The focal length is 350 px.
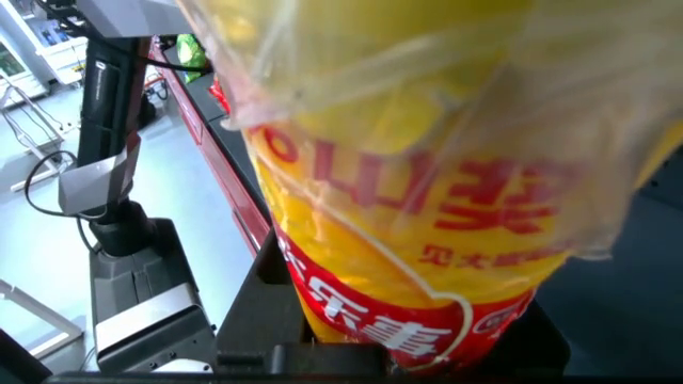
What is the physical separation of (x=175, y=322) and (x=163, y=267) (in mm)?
104

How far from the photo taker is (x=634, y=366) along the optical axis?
21.9 centimetres

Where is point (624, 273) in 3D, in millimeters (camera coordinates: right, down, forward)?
(217, 63, 265)

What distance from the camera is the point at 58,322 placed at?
4.663ft

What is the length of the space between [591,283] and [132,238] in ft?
1.944

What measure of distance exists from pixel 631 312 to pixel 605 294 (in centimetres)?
1.7

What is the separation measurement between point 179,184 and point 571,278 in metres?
2.233

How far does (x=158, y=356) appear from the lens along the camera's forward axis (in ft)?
1.514

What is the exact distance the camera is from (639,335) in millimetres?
231

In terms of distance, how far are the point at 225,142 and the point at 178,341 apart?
292 mm

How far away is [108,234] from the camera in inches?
20.77

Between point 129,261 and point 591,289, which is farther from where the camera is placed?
point 129,261

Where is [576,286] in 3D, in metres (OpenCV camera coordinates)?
(0.179, 0.072, 0.263)

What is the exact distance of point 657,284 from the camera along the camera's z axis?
0.837 feet

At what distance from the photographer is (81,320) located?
5.041ft

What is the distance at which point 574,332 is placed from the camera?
240 millimetres

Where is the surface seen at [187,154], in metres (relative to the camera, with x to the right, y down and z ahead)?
(-1.057, -0.260, 2.387)

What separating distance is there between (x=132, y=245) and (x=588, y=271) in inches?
23.57

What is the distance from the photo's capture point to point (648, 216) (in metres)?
0.301

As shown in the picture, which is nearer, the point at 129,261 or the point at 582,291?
the point at 582,291
